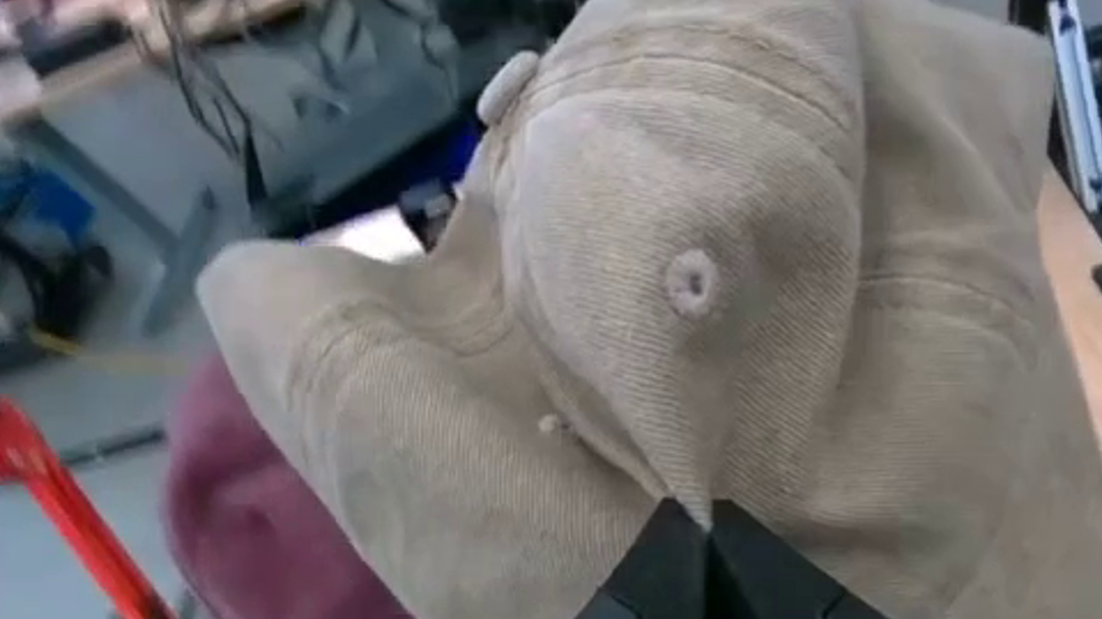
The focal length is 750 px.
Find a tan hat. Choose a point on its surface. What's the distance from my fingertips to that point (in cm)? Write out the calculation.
Where the fingertips would meet: at (706, 540), depth ≈ 11.0 cm
Tan hat: at (725, 307), depth ≈ 11.4 cm
Forward = object depth - fingertip depth = 11.4 - 11.0 = 0.4 cm
Right of the fingertips ≈ 0.3 cm
Down from the fingertips ≈ -3.5 cm
Total distance = √(forward² + right² + down²) = √(0.4² + 0.3² + (-3.5)²) = 3.5 cm
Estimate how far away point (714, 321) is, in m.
0.113
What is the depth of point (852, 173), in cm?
12.2
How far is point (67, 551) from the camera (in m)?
2.108
